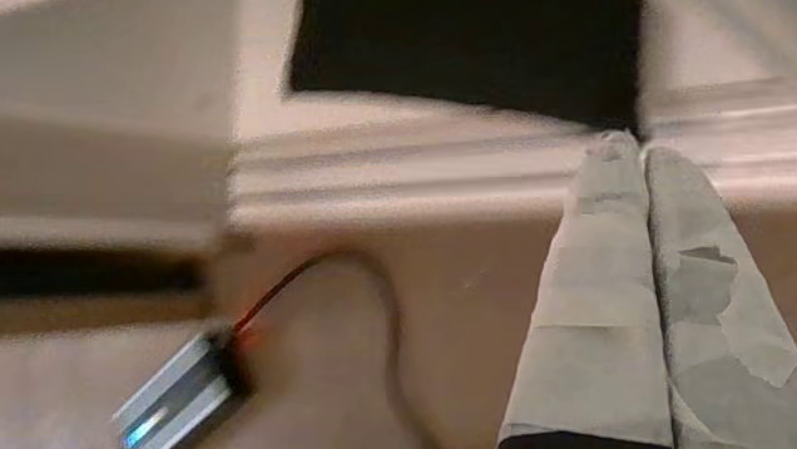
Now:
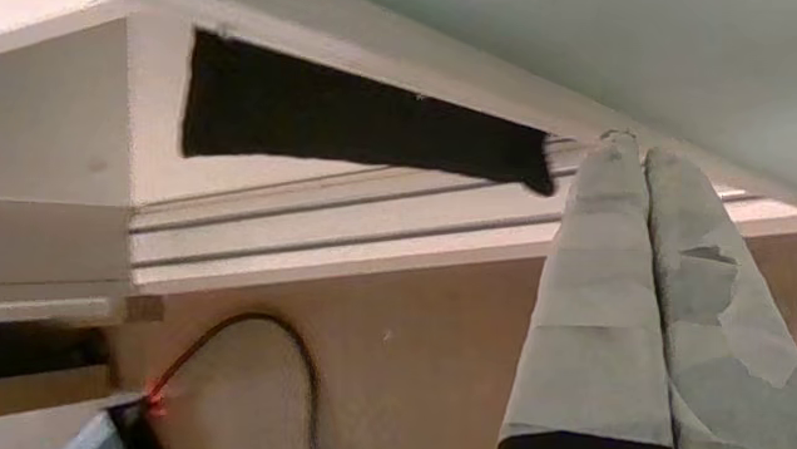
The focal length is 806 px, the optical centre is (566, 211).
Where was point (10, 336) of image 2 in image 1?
[116, 260]
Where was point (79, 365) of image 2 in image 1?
[176, 291]
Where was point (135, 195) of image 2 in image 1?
[239, 131]
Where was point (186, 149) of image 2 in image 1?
[290, 89]
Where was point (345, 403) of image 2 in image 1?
[424, 343]
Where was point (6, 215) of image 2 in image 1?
[123, 142]
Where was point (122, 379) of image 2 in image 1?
[215, 306]
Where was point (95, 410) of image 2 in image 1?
[190, 335]
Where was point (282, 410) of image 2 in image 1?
[364, 346]
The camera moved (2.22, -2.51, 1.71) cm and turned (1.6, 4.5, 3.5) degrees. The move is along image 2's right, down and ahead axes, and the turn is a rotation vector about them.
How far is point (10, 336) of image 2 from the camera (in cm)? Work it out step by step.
In image 1: (116, 260)
Lens distortion: too large to triangulate
Depth ≈ 104.0 cm
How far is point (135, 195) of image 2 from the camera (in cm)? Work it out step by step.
In image 1: (239, 131)
Lens distortion: small
With the camera's turn undone = (239, 131) rotated by (-1.6, -4.5, -3.5) degrees = (160, 174)
Disparity in x = 160 − 135 = 25 px
Pixels from centre = 160 − 566 = -406 px
Depth = (focal length × move right − pixels from centre × move ahead) / disparity = (806 × 2.22 − (-406) × 1.71) / 25 = (1789.32 − (-694.26)) / 25 = 2483.58 / 25 = 99.3 cm
